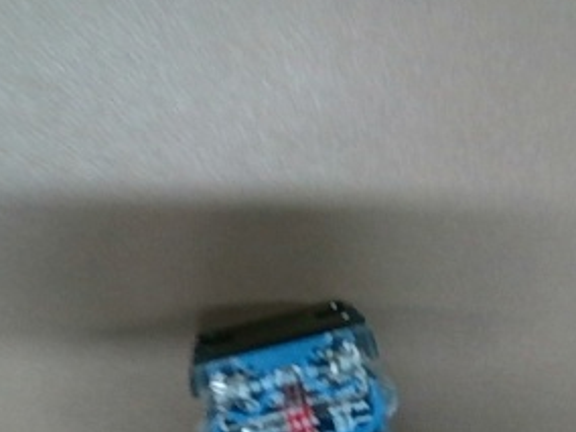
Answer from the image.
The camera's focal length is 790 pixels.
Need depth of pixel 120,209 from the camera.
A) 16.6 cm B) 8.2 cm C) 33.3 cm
A
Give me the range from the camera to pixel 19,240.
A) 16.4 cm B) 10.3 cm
A
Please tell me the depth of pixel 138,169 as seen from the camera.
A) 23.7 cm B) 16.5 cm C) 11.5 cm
B
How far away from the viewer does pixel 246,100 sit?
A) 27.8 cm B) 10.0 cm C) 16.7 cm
C
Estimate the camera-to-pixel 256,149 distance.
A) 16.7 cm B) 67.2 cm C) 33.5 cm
A
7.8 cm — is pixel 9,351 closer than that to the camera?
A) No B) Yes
A
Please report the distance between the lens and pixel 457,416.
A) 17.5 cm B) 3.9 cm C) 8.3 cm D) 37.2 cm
A
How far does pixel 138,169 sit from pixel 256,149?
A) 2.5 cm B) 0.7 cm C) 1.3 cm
A
